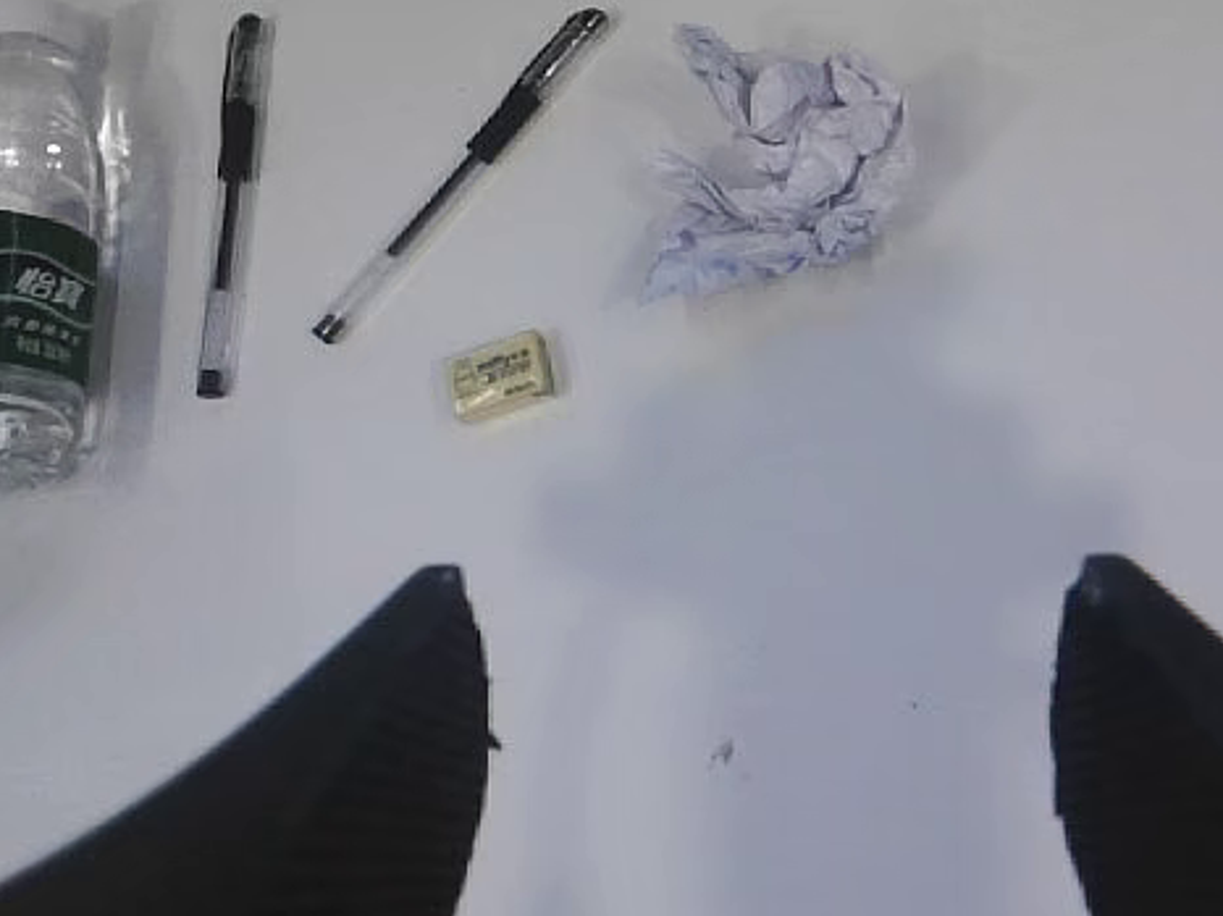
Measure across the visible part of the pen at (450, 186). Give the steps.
Physical size ~ 14.9 cm
Endpoints: (324, 340), (596, 10)
Size in the image = sqrt((596 - 324)**2 + (340 - 10)**2) = 428 px
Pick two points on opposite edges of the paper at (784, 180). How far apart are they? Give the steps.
Physical size ~ 8.0 cm
Endpoints: (658, 160), (899, 198)
Size in the image = sqrt((899 - 658)**2 + (198 - 160)**2) = 244 px
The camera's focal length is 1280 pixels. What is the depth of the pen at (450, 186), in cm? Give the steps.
Distance from the camera = focal length * physical size / size in the image = 1280 * 14.9 / 428 = 44.6 cm
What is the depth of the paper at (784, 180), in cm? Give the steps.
Distance from the camera = focal length * physical size / size in the image = 1280 * 8.0 / 244 = 42.0 cm
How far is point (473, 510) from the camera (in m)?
0.416
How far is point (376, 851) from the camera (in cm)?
9.2
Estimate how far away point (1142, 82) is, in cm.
41.0
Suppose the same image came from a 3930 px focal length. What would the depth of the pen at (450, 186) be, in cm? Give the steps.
Distance from the camera = focal length * physical size / size in the image = 3930 * 14.9 / 428 = 136.8 cm
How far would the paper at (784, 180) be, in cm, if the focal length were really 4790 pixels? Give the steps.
Distance from the camera = focal length * physical size / size in the image = 4790 * 8.0 / 244 = 157.0 cm
